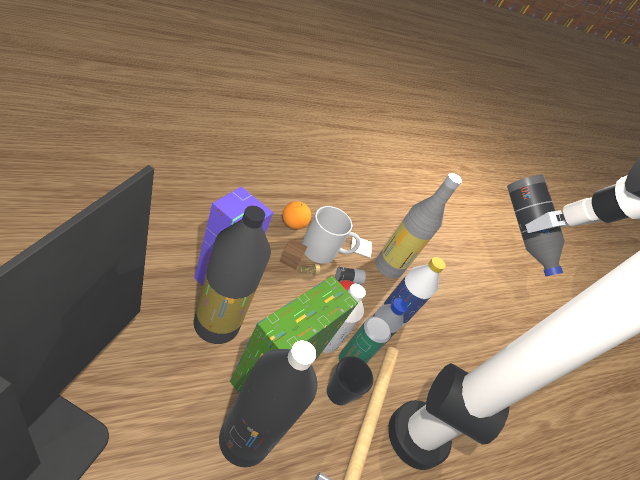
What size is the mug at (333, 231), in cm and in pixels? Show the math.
Real size: about 11.5 cm
Opposite edges: (305, 244), (351, 223)
Size in pixels = sqrt((351 - 305)^2 + (244 - 223)^2) = 51 px
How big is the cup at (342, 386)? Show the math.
Real size: about 9.0 cm
Opposite edges: (330, 399), (365, 364)
Size in pixels = sqrt((365 - 330)^2 + (399 - 364)^2) = 49 px
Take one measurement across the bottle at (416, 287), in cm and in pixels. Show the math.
Real size: about 6.4 cm
Opposite edges: (405, 277), (428, 298)
Size in pixels = sqrt((428 - 405)^2 + (298 - 277)^2) = 31 px
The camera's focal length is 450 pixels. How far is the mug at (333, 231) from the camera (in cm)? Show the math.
Depth = focal length * real size / size in pixels = 450 * 11.5 / 51 = 101.5 cm
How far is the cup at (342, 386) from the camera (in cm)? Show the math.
Depth = focal length * real size / size in pixels = 450 * 9.0 / 49 = 82.7 cm
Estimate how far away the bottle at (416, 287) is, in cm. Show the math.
Depth = focal length * real size / size in pixels = 450 * 6.4 / 31 = 92.9 cm
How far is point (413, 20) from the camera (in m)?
2.382
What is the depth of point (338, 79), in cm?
165.9
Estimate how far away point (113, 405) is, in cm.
70.1
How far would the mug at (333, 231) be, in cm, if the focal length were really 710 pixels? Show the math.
Depth = focal length * real size / size in pixels = 710 * 11.5 / 51 = 160.1 cm
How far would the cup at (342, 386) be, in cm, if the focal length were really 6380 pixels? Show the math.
Depth = focal length * real size / size in pixels = 6380 * 9.0 / 49 = 1171.8 cm
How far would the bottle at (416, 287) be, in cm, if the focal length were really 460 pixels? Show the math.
Depth = focal length * real size / size in pixels = 460 * 6.4 / 31 = 95.0 cm
